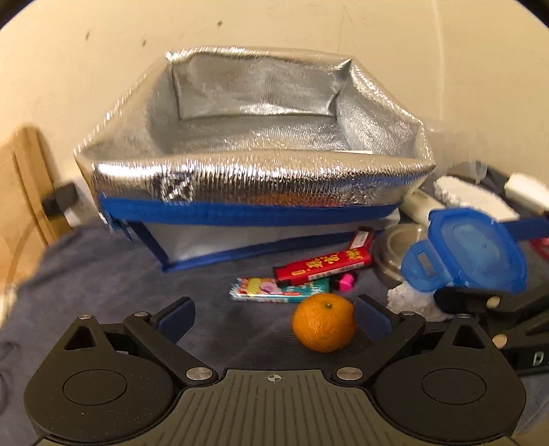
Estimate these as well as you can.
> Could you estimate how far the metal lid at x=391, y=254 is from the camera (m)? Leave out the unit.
0.192
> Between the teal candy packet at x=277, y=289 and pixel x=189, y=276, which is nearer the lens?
teal candy packet at x=277, y=289
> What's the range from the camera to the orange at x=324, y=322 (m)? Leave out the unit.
0.144
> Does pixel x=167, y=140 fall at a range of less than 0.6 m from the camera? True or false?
True.
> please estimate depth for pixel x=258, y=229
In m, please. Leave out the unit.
0.230
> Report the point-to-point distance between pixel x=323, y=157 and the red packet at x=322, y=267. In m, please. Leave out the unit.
0.083
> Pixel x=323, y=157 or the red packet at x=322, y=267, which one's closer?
pixel x=323, y=157
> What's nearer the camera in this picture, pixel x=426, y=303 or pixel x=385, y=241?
pixel x=426, y=303
